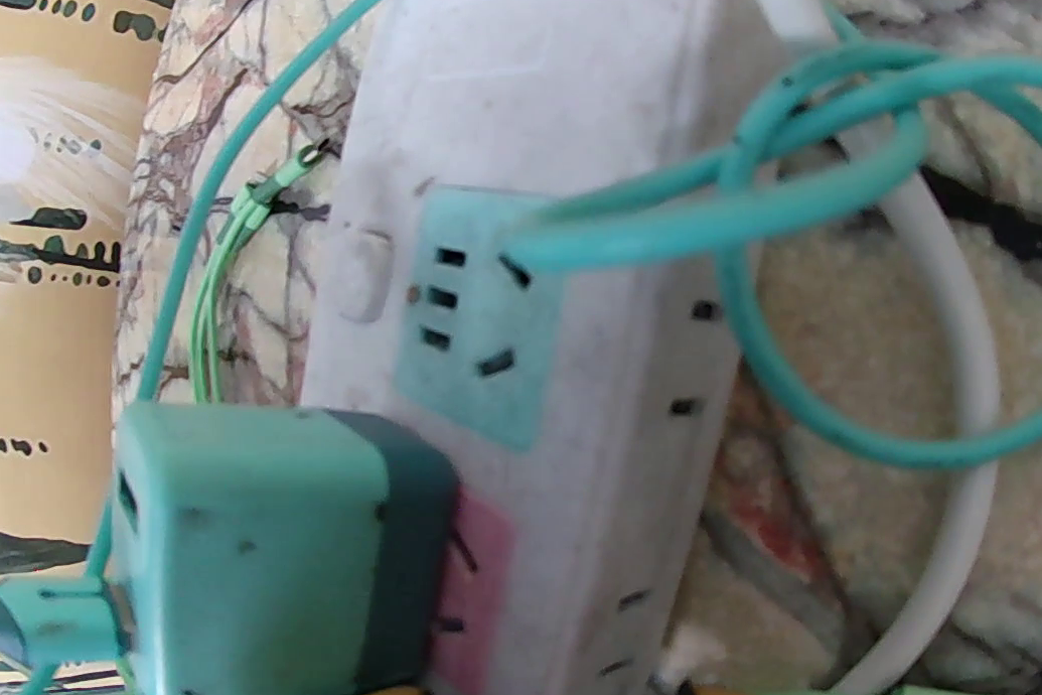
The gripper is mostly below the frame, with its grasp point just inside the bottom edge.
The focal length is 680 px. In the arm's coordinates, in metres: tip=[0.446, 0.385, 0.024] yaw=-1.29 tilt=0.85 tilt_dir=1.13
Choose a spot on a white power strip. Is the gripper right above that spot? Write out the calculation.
White power strip: pixel (575, 59)
Going straight down, the gripper lands at: (579, 666)
Error right in the picture ~ 0.007 m
Error up in the picture ~ 0.084 m
Picture right, in the arm's axes = (cos(yaw), sin(yaw)) = (cos(-1.29), sin(-1.29)) = (0.277, -0.961)
Picture up, in the arm's axes = (-sin(yaw), cos(yaw)) = (0.961, 0.277)
Move = error right * picture right + error up * picture up = 0.007 * (0.277, -0.961) + 0.084 * (0.961, 0.277) = (0.083, 0.017) m
Goal = tip + move = (0.446, 0.385) + (0.083, 0.017) = (0.529, 0.402) m
Length of the move = sqrt(0.083**2 + 0.017**2) = 0.085 m
Lined up (within 0.02 m)? 0.085 >= 0.02, so no
